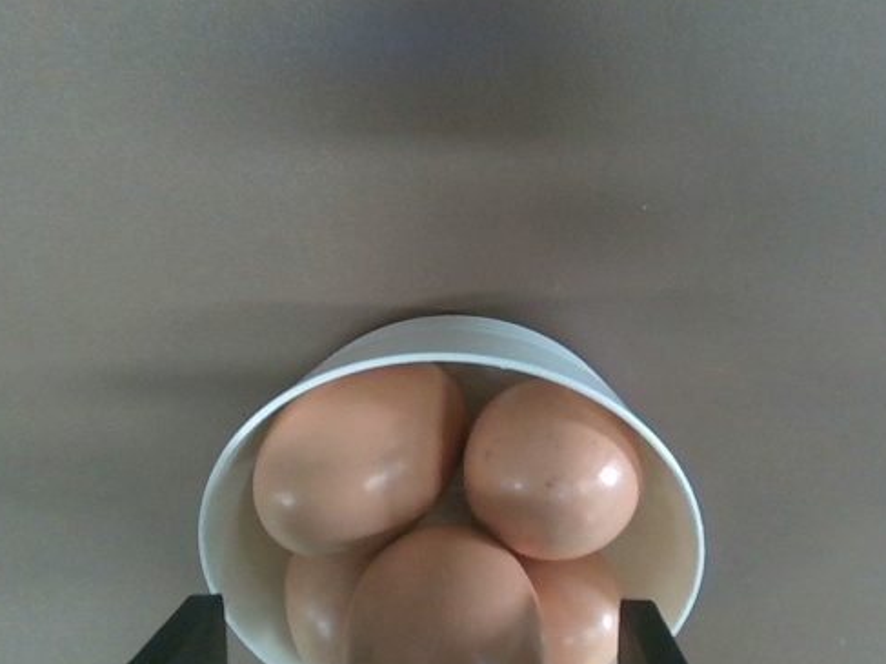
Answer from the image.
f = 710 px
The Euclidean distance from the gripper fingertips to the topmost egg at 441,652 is 25 millimetres.
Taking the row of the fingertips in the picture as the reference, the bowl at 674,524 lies above it.
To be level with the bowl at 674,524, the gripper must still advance 6 millimetres.
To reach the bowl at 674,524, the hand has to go right.
